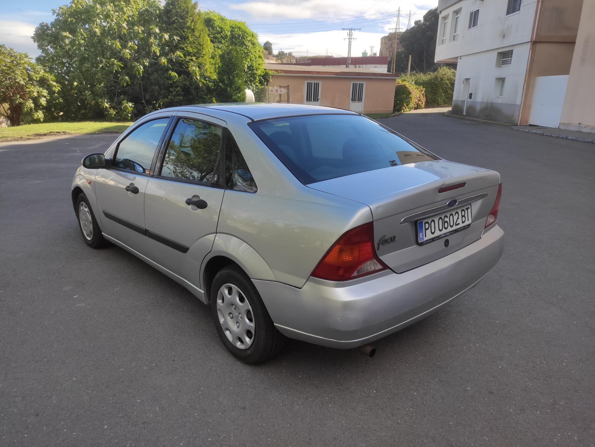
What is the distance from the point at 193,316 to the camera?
3.51 metres

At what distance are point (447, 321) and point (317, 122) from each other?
1848 millimetres

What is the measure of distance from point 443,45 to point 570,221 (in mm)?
27848

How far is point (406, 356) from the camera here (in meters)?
2.94

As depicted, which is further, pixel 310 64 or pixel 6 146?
pixel 310 64

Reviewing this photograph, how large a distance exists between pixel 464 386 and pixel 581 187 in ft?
22.8

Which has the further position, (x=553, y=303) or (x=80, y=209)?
(x=80, y=209)

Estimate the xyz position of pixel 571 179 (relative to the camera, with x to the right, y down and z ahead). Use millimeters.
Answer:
(5475, -885, 8664)

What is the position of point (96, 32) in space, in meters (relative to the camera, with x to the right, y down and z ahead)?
(-9.66, -9.17, 20.88)

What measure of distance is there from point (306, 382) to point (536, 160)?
1045 centimetres

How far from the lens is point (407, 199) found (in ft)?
7.82

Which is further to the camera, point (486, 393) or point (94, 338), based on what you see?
point (94, 338)

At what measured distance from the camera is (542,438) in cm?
223

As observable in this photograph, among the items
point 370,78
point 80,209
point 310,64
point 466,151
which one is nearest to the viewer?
point 80,209

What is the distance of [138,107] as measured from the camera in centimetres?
2305

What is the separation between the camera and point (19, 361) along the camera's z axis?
9.41 ft

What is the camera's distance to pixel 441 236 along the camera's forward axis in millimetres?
2650

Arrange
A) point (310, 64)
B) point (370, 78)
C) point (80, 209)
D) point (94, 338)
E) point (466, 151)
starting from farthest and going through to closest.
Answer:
point (310, 64), point (370, 78), point (466, 151), point (80, 209), point (94, 338)

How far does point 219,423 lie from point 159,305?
1.57 m

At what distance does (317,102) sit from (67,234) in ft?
93.5

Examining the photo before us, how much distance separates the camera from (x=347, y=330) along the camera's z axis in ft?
7.50

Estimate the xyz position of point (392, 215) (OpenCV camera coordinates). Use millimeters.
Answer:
(508, -42, 2326)

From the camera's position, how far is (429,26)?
60.2 metres
